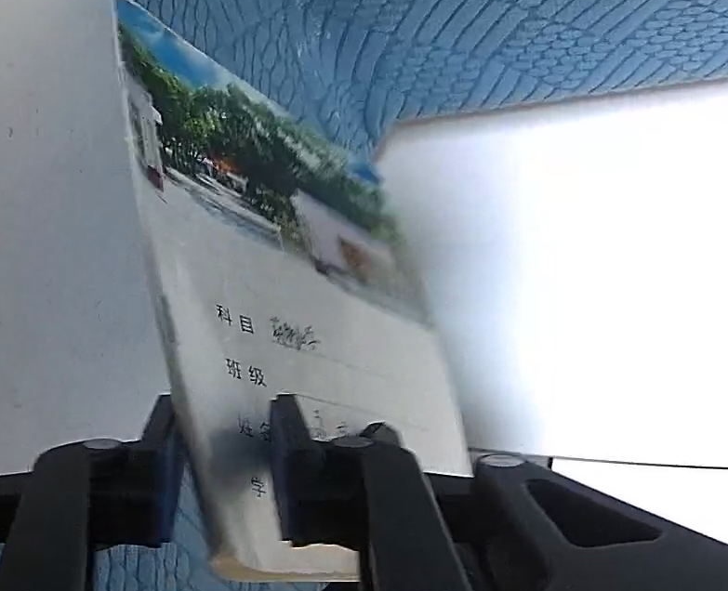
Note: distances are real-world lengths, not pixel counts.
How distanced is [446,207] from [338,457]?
18.07 inches

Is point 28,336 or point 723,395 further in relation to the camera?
point 723,395

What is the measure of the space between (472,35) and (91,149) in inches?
8.90

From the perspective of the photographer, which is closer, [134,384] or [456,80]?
[134,384]

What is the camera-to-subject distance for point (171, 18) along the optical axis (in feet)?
0.829

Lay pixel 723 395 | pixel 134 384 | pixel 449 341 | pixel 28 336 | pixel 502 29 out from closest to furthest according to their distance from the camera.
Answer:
pixel 28 336 → pixel 134 384 → pixel 502 29 → pixel 723 395 → pixel 449 341

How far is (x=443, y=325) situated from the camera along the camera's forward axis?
0.553m

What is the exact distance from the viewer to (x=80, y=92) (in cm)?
21.0

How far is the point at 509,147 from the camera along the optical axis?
0.530 m

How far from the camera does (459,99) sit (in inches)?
16.78

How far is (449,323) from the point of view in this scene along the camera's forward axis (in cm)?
55.2

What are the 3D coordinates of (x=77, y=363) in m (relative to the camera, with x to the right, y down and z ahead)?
(-0.095, 0.024, 0.219)

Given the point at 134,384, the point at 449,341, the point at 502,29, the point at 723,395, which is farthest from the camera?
the point at 449,341

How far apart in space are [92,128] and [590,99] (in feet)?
1.329

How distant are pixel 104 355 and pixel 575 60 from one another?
0.304 metres

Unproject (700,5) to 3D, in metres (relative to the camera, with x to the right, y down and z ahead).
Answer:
(0.183, -0.144, 0.312)

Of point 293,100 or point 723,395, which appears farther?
point 723,395

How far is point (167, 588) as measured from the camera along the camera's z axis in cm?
27.4

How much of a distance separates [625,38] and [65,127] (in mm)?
298

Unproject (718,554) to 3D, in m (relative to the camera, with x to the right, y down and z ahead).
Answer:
(0.043, 0.031, 0.071)

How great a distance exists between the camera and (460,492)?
0.320 feet

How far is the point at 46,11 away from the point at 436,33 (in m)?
0.226

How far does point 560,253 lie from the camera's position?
0.520 m
